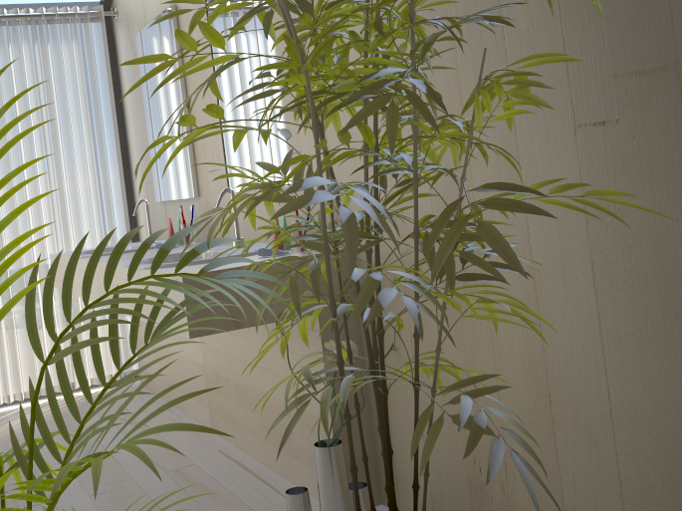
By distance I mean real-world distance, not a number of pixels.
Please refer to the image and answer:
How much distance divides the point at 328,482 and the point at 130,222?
292 cm

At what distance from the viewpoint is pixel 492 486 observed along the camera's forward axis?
2207mm

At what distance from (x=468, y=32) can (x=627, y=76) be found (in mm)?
486

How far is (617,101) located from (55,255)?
3.41 metres

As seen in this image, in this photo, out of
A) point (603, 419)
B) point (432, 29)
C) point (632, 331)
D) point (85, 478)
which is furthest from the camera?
point (85, 478)

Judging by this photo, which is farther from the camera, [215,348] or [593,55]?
[215,348]

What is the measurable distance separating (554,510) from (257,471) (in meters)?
1.40

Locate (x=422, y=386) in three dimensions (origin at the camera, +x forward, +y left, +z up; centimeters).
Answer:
(242, -22, -35)

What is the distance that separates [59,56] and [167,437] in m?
2.20

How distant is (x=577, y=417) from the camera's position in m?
1.89

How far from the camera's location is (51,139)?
4686mm

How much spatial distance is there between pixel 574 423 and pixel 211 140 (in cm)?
219

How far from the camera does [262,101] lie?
3.12 metres

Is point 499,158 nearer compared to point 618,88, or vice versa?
point 618,88

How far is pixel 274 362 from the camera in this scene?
3.00 m

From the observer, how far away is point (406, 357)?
248 cm

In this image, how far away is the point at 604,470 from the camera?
72.5 inches

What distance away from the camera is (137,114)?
465cm

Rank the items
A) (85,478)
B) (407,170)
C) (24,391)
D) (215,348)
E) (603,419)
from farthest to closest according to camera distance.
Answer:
1. (24,391)
2. (215,348)
3. (85,478)
4. (603,419)
5. (407,170)

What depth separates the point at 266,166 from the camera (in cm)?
168

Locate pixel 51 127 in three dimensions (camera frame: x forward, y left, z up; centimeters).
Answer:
(467, 158, 70)

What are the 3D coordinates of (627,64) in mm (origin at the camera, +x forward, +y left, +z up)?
(1600, -517, 346)

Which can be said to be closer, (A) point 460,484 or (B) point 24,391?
(A) point 460,484
